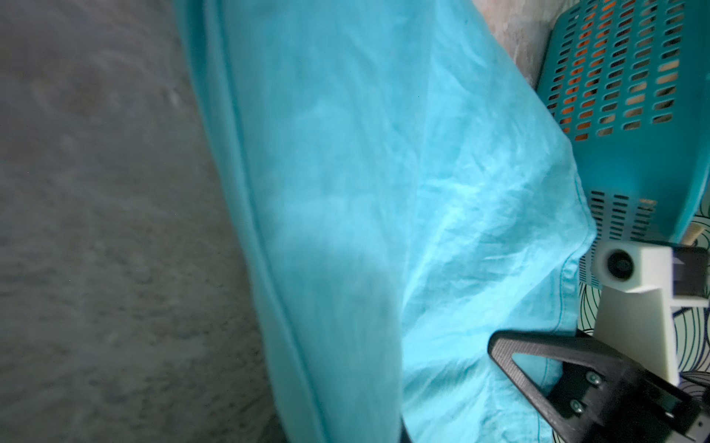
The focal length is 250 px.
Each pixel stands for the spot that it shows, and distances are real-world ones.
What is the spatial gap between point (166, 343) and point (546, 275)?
200 millimetres

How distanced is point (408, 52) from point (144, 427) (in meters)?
0.125

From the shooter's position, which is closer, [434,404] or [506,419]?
[434,404]

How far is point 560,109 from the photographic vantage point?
0.806 ft

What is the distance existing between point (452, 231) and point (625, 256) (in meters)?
0.174

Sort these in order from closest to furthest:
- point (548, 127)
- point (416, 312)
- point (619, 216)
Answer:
point (416, 312), point (548, 127), point (619, 216)

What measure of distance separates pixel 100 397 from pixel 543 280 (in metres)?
0.212

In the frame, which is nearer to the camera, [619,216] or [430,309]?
[430,309]

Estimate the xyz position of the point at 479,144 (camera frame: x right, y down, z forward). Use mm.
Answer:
(57, -33, 112)

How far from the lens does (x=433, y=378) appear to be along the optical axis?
4.70 inches

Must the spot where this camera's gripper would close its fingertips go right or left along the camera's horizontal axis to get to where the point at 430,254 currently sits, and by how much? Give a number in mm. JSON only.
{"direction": "right", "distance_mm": 34}

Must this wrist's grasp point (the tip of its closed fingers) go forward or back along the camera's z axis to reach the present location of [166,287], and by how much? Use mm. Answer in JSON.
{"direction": "back", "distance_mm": 33}

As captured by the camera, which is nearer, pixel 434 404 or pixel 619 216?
pixel 434 404

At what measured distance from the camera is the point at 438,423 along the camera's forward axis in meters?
0.126

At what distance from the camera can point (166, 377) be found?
64 mm

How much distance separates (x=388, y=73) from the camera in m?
0.078

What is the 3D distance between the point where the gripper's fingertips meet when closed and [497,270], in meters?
0.087

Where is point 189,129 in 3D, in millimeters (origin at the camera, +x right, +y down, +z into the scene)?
(-41, -22, 62)

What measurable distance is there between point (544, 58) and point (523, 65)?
0.220ft

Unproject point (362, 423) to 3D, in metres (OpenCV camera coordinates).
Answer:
(0.003, 0.049, 0.064)

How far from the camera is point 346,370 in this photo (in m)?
0.073

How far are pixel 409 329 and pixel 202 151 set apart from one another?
94mm

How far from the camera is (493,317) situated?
5.97 inches

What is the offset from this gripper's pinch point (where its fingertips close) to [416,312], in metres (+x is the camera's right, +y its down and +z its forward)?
(0.027, -0.015, 0.011)

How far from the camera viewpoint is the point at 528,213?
0.447 ft

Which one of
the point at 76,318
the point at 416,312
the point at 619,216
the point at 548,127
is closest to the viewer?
the point at 76,318

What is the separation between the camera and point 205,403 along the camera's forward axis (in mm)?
70
